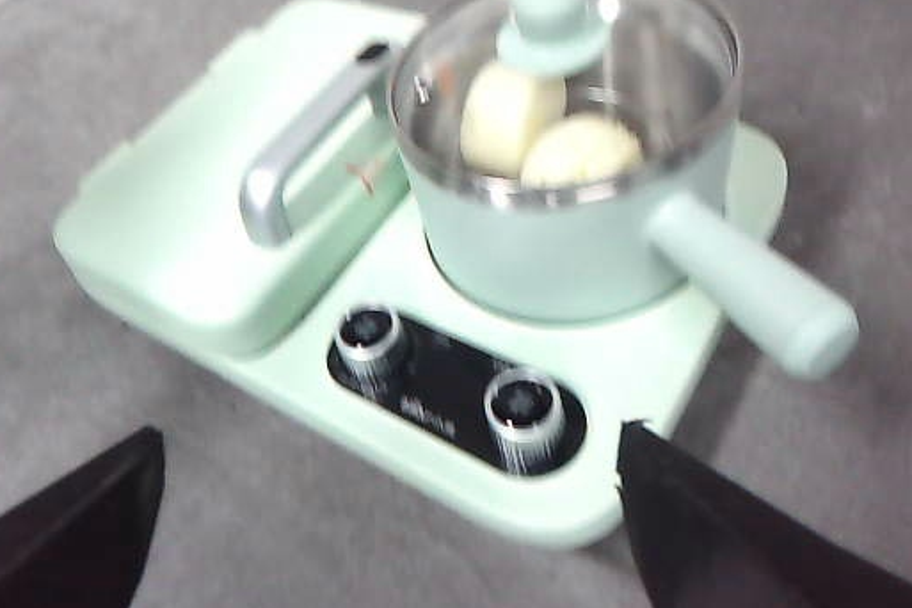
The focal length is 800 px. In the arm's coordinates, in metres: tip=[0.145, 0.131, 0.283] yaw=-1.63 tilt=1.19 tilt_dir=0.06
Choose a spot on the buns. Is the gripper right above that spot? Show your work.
Buns: at (552, 136)
Going straight down, the gripper lands: below the picture
Offset right in the picture ~ 0.042 m
Offset up in the picture ~ 0.241 m
Picture right, in the arm's axes = (cos(yaw), sin(yaw)) = (cos(-1.63), sin(-1.63)) = (-0.059, -0.998)
Picture up, in the arm's axes = (-sin(yaw), cos(yaw)) = (0.998, -0.059)
Move = offset right * picture right + offset up * picture up = 0.042 * (-0.059, -0.998) + 0.241 * (0.998, -0.059) = (0.238, -0.056) m
New position = tip + move = (0.145, 0.131) + (0.238, -0.056) = (0.383, 0.075) m
Length of the move = sqrt(0.238**2 + (-0.056)**2) = 0.244 m
Lined up (within 0.02 m)? 0.244 >= 0.02, so no
